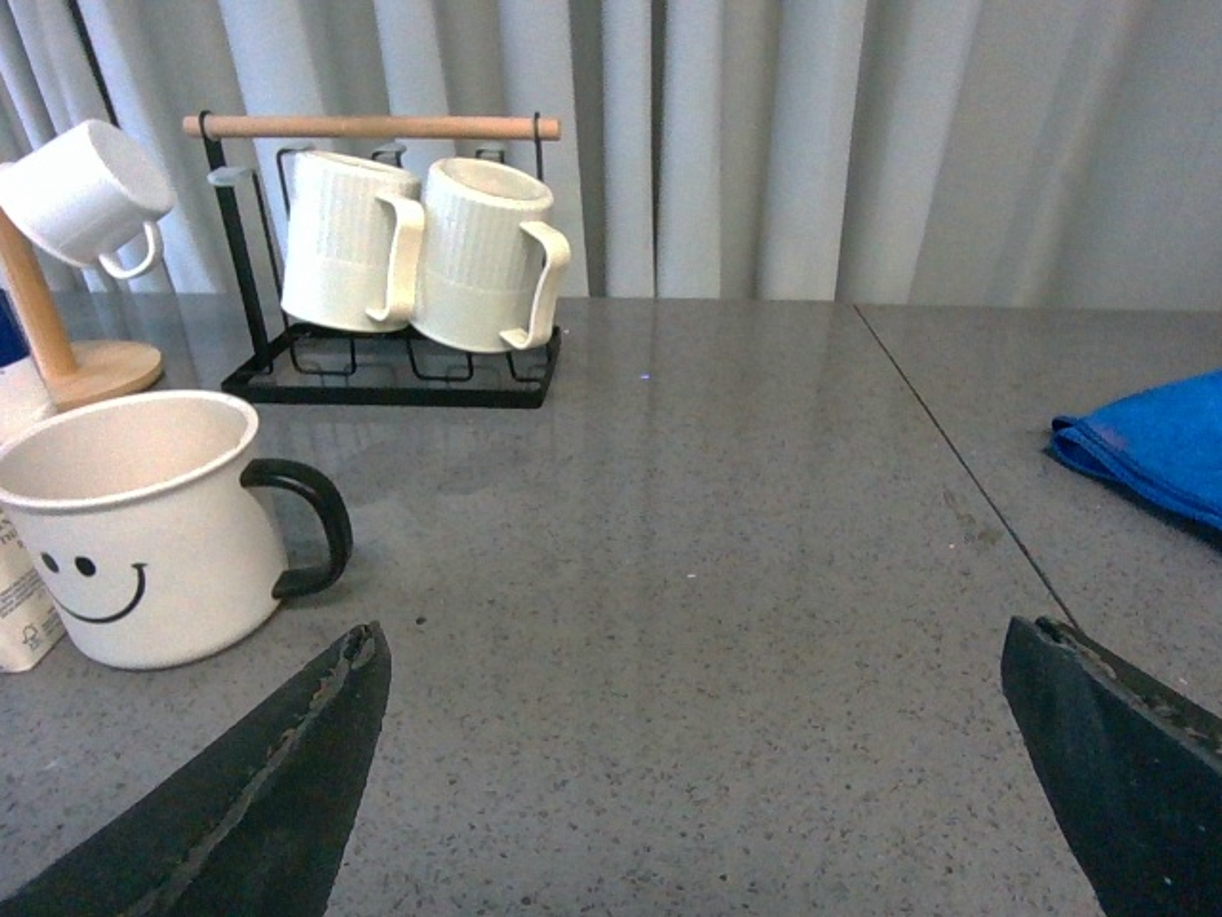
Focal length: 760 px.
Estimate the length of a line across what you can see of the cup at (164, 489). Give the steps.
Actual span ≈ 11.7 cm
Edge pixels: (115, 397), (243, 638)
Span in the image = √((243 − 115)² + (638 − 397)²) = 273 px
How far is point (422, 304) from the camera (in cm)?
47.0
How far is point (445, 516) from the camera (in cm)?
40.9
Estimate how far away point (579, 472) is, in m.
0.451
